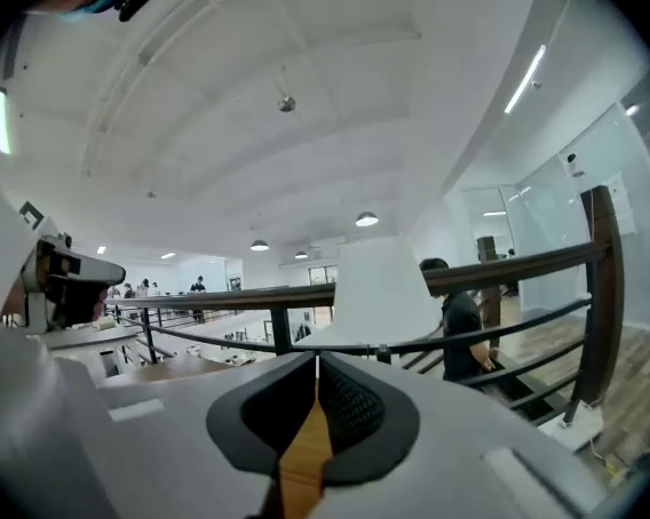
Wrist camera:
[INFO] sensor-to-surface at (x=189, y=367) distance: 54.8 cm.
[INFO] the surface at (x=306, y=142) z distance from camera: 302.1 cm.
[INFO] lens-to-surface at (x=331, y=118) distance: 251.4 cm.
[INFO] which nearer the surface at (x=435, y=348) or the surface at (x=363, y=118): The surface at (x=435, y=348).
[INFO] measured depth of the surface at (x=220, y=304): 69.2 cm.
